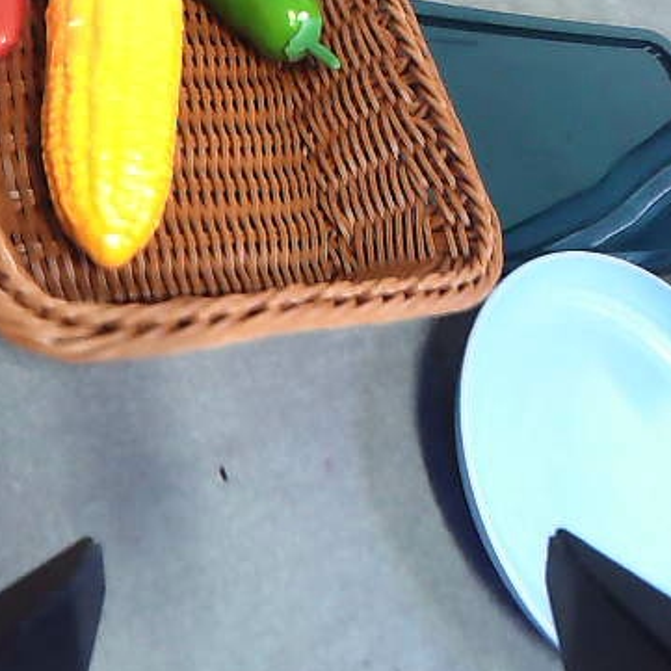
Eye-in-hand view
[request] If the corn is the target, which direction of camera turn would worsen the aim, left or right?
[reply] Right.
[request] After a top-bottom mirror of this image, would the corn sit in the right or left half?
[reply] Left.
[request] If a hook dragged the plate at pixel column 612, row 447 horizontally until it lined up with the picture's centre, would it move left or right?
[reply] Left.
